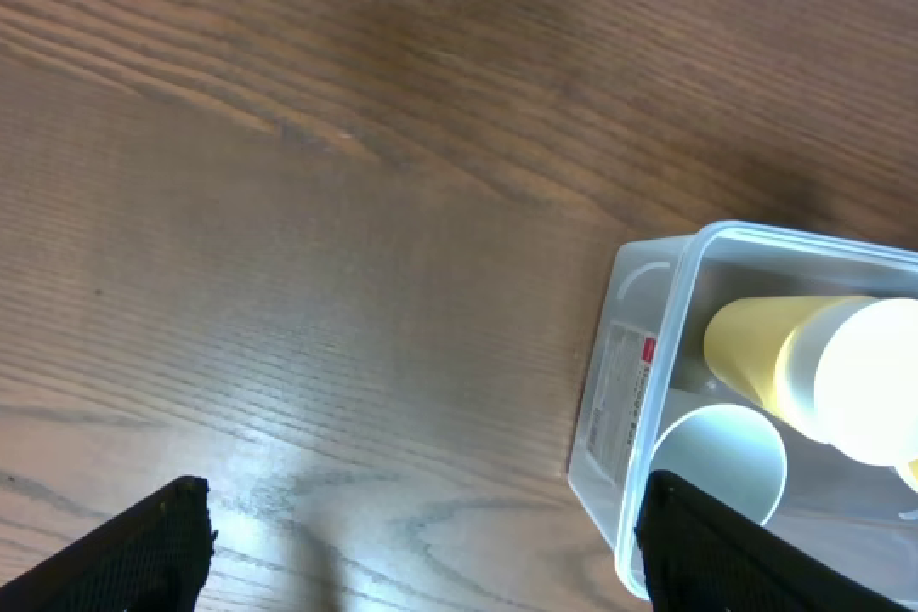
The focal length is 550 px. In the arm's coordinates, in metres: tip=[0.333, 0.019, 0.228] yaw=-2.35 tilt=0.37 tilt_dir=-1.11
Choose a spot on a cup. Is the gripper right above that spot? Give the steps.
Cup: at (838, 359)
Spot straight below the gripper: (361, 321)
Gap right in the picture ≈ 0.209 m
Gap up in the picture ≈ -0.003 m
Picture right, in the arm's axes = (cos(yaw), sin(yaw)) = (cos(-2.35), sin(-2.35)) = (-0.703, -0.711)
Picture up, in the arm's axes = (-sin(yaw), cos(yaw)) = (0.711, -0.703)
Move = gap right × picture right + gap up × picture up = 0.209 × (-0.703, -0.711) + (-0.003) × (0.711, -0.703) = (-0.149, -0.146) m
Target = tip + move = (0.333, 0.019) + (-0.149, -0.146) = (0.184, -0.127) m
Length of the move = √((-0.149)² + (-0.146)²) = 0.209 m
Lined up (within 0.02 m)? 0.209 ≥ 0.02, so no
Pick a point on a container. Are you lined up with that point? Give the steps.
Container: at (854, 517)
Spot straight below the gripper: (361, 321)
Gap right in the picture ≈ 0.346 m
Gap up in the picture ≈ -0.141 m
Picture right, in the arm's axes = (cos(yaw), sin(yaw)) = (cos(-2.35), sin(-2.35)) = (-0.703, -0.711)
Picture up, in the arm's axes = (-sin(yaw), cos(yaw)) = (0.711, -0.703)
Move = gap right × picture right + gap up × picture up = 0.346 × (-0.703, -0.711) + (-0.141) × (0.711, -0.703) = (-0.343, -0.147) m
Target = tip + move = (0.333, 0.019) + (-0.343, -0.147) = (-0.010, -0.128) m
Length of the move = √((-0.343)² + (-0.147)²) = 0.373 m
Lined up (within 0.02 m)? 0.373 ≥ 0.02, so no
